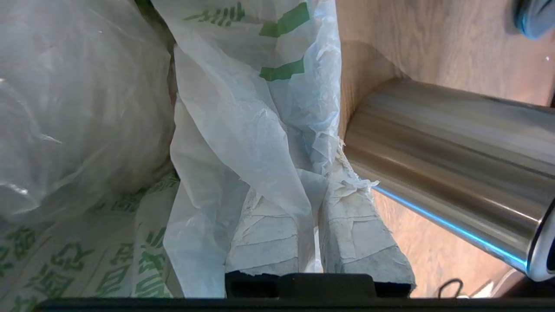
> Given point 491,167 and point 459,27, return the one closer to the camera. Answer in JSON.
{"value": "point 491,167"}
> Is point 525,119 or point 464,39 the nearer one? Answer in JSON.
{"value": "point 525,119"}
> Estimate how far from the lens point 363,101 is. [meters] Answer in JSON.
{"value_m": 0.497}
> Please tell me the depth of point 480,229 as seen from the camera. [meters] Answer in JSON.
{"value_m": 0.375}
> need distance point 491,167 to point 480,229
[meters] Answer in JSON.
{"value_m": 0.087}
> What distance is point 444,262 from the camera at in meters? Answer in JSON.
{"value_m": 0.908}
